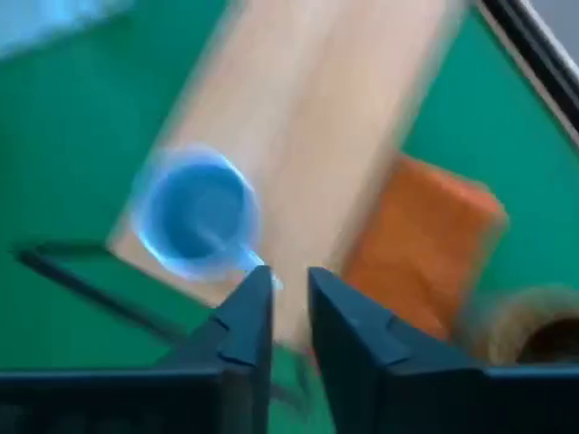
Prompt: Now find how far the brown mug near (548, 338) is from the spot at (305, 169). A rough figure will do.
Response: around 0.25 meters

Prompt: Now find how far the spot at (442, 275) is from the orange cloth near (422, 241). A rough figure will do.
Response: around 0.04 meters

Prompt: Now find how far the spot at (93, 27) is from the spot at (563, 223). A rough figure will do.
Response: around 0.55 meters

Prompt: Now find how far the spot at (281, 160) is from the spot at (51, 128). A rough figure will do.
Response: around 0.27 meters

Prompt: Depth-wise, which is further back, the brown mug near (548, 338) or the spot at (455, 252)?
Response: the spot at (455, 252)

